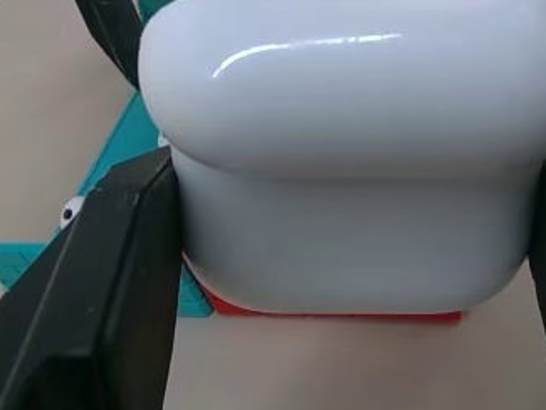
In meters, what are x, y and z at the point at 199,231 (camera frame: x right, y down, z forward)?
(-0.010, 0.003, 0.093)

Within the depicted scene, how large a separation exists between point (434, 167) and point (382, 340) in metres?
0.105

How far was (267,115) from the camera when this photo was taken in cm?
7.4

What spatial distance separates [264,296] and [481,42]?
0.046m

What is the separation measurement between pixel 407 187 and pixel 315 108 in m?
0.019

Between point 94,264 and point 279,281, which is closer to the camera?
point 94,264

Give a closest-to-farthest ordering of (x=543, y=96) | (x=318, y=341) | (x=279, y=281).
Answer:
(x=543, y=96)
(x=279, y=281)
(x=318, y=341)

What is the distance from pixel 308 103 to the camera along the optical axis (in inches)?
2.86

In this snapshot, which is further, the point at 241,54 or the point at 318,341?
the point at 318,341

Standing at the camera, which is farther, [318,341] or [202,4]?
[318,341]

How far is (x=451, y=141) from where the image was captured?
73 millimetres

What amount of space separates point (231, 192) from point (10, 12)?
1.177 feet

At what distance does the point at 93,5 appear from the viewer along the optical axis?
0.220 metres

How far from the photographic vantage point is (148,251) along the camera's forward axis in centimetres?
7.9

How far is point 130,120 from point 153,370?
192 mm

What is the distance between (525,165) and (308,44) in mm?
29

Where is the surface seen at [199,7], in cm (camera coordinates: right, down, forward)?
(-0.9, -2.3, 7.5)

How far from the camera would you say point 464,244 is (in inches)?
3.47

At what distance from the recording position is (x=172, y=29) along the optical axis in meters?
0.075

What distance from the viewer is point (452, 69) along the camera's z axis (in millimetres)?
69

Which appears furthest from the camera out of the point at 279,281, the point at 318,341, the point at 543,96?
the point at 318,341

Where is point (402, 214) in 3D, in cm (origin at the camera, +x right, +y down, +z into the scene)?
(1.7, 0.1, 8.7)

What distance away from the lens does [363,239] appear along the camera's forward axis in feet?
0.292
